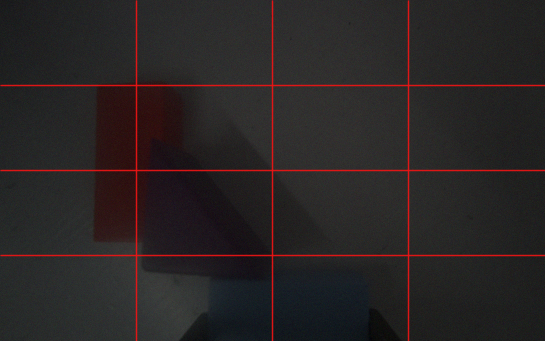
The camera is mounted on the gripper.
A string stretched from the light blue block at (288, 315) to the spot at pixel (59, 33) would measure 15 cm.
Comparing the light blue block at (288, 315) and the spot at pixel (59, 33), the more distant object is the spot at pixel (59, 33).
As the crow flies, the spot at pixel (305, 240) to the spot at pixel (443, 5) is 11 cm.
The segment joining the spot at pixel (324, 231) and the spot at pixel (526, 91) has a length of 10 cm.
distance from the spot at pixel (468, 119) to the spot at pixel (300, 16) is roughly 8 cm
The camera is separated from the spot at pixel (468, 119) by 10 cm.
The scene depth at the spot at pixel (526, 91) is 10 cm.
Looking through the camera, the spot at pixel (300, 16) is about 10 cm away.
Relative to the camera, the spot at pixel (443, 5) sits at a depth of 10 cm.
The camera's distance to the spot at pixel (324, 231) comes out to 10 cm.
